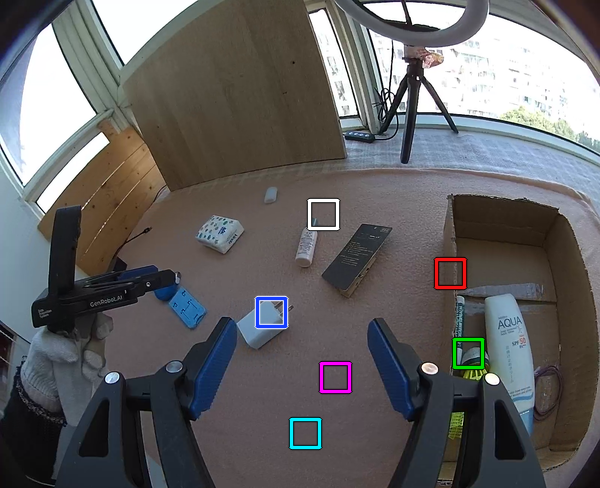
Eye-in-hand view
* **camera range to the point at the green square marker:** 15 centimetres
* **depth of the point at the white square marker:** 33 centimetres
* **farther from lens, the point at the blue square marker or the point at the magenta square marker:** the point at the blue square marker
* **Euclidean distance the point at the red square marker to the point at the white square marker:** 20 centimetres
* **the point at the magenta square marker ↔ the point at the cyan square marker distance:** 7 centimetres
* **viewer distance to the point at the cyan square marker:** 17 centimetres
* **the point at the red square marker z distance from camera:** 17 centimetres
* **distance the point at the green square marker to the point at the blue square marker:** 20 centimetres
